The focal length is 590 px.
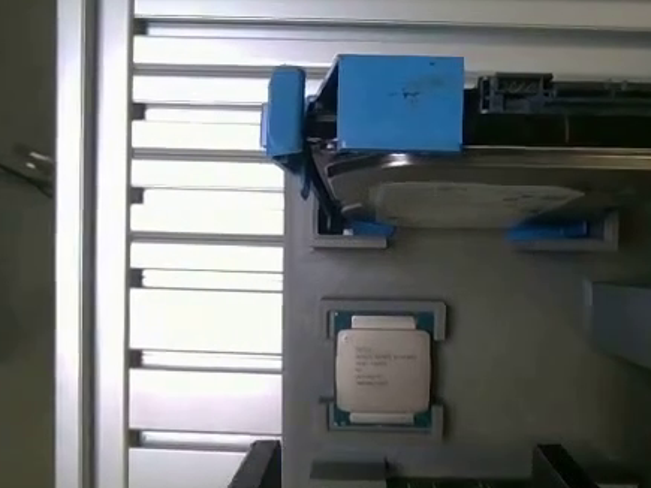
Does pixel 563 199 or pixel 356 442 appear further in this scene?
pixel 356 442

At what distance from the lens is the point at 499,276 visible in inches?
10.64

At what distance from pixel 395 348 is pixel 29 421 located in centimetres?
110.6

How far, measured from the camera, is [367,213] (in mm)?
221

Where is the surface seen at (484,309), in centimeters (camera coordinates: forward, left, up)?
(27.0, -7.4, -3.0)

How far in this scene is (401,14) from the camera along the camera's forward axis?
0.933ft

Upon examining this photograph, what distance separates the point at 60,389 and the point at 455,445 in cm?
19.4

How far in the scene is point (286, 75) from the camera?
118mm

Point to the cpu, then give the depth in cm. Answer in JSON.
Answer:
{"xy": [380, 377], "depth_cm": 26.0}

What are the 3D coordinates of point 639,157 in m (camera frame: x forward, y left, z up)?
(0.127, -0.069, 0.019)

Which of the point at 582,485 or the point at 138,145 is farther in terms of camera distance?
the point at 138,145

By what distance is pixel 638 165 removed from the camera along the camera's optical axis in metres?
0.128

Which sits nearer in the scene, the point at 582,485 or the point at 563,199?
the point at 582,485

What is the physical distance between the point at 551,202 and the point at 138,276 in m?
0.199

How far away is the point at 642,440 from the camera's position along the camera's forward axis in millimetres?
260

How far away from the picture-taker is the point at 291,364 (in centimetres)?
27.6

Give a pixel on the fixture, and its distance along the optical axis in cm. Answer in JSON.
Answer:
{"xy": [508, 312], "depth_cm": 26.9}

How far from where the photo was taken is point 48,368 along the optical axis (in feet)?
3.725

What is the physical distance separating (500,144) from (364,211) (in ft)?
0.307
